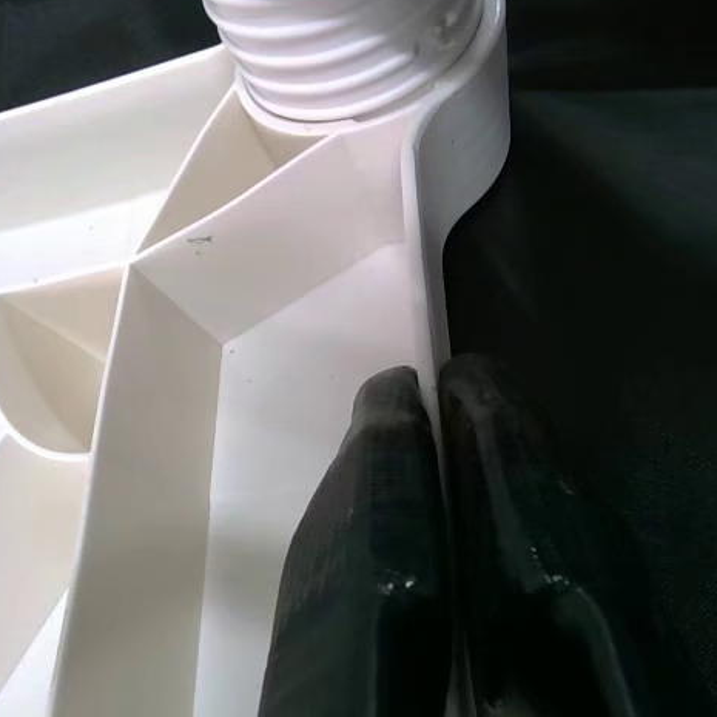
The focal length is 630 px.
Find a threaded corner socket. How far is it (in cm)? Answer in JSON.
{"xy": [346, 37], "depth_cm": 11.6}
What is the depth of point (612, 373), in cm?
11.4
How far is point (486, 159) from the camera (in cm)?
14.4
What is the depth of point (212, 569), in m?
0.13
